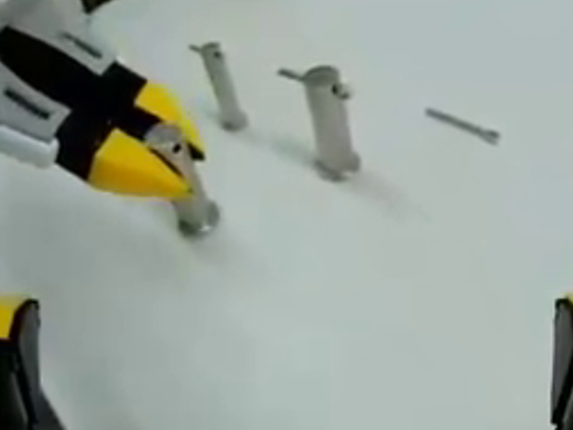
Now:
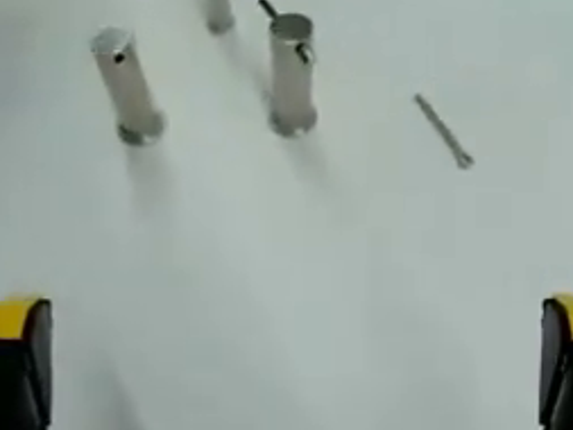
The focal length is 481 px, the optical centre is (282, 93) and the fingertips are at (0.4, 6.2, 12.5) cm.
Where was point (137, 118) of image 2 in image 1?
[192, 213]
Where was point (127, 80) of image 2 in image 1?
[186, 170]
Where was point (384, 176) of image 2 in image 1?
[437, 176]
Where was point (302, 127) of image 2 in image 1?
[349, 170]
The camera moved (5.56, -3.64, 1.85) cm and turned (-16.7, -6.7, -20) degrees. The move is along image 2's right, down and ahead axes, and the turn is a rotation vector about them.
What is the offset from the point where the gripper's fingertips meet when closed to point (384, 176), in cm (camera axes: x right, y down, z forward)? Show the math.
Same point in image 1: (437, 176)
Lens distortion: small
With the camera's turn undone = (437, 176) rotated by (16.7, 6.7, 20) degrees = (482, 97)
Disparity in x = 482 - 384 = 98 px
Pixels from centre = 482 - 282 = 200 px
Depth = (focal length * move right - pixels from centre * move ahead) / disparity = (481 * 5.56 - 200 * 1.85) / 98 = (2674.36 - 370) / 98 = 2304.36 / 98 = 23.5 cm
Right of the camera ~ 5.1 cm
Down from the camera ~ 4.2 cm
Offset = (right, down, depth) - fingertips = (5.1, 4.2, 23.5) - (0.4, 6.2, 12.5) = (4.7, -2.0, 11.0) cm
Would closing now pinch that exact spot? no
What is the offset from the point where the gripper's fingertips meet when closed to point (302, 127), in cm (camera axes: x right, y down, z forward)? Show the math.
Same point in image 1: (349, 170)
Lens distortion: small
With the camera's turn undone = (349, 170) rotated by (16.7, 6.7, 20) degrees = (399, 60)
Disparity in x = 399 - 302 = 97 px
Pixels from centre = 399 - 282 = 117 px
Depth = (focal length * move right - pixels from centre * move ahead) / disparity = (481 * 5.56 - 117 * 1.85) / 97 = (2674.36 - 216.45) / 97 = 2457.91 / 97 = 25.3 cm
Right of the camera = (x - centre x) * depth / focal length = (302 - 282) * 25.3 / 481 = 1.1 cm
Down from the camera = (y - centre y) * depth / focal length = (127 - 93) * 25.3 / 481 = 1.8 cm
Offset = (right, down, depth) - fingertips = (1.1, 1.8, 25.3) - (0.4, 6.2, 12.5) = (0.7, -4.4, 12.8) cm
Would closing now pinch that exact spot? no
